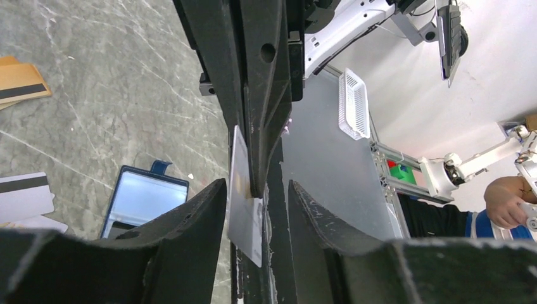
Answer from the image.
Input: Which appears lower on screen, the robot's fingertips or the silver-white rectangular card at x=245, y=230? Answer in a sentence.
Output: In the photo, the silver-white rectangular card at x=245, y=230 appears lower than the robot's fingertips.
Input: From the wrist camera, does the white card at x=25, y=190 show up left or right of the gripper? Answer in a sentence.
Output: To center on the white card at x=25, y=190, the arm must translate left.
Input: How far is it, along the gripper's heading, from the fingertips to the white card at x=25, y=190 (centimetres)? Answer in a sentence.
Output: The forward offset of the white card at x=25, y=190 from the gripper's fingertips along the tool axis is 8.6 cm.
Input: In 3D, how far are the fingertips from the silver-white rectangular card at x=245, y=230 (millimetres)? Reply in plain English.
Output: Straight-line range from the fingertips to the silver-white rectangular card at x=245, y=230: 25 mm.
